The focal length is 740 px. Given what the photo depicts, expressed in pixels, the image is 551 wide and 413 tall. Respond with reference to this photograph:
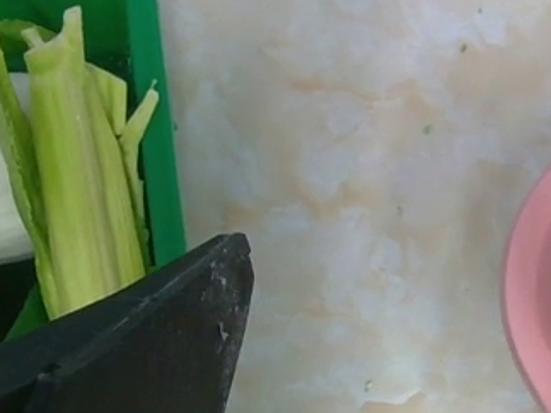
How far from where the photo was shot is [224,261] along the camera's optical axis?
140mm

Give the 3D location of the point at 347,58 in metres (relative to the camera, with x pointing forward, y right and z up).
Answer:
(0.367, 0.036, 0.074)

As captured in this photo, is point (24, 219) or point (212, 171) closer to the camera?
point (24, 219)

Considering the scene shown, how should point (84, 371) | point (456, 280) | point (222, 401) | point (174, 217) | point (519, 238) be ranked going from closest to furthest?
point (84, 371) → point (222, 401) → point (519, 238) → point (174, 217) → point (456, 280)

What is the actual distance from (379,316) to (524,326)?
96mm

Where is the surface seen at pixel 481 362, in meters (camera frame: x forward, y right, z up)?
(0.345, 0.098, -0.075)

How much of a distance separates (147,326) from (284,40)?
0.918 feet

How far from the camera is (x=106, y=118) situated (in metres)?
0.292

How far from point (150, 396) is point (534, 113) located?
0.301m

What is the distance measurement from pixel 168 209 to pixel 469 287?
148mm

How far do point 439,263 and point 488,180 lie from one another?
4.9 centimetres

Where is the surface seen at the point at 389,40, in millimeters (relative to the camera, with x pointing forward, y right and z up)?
(368, 58, 84)

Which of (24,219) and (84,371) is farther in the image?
(24,219)

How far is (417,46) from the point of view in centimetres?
36.7

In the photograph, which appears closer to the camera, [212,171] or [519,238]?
[519,238]

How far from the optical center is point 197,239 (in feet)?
1.171

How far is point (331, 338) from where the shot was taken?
34.9cm

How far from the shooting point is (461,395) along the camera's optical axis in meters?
0.343

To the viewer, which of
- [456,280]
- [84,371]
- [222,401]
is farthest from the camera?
[456,280]

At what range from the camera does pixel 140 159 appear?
1.002 ft

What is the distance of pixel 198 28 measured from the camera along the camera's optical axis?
1.217ft

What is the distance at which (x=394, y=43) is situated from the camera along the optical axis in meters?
0.367

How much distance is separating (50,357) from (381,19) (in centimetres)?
30.7
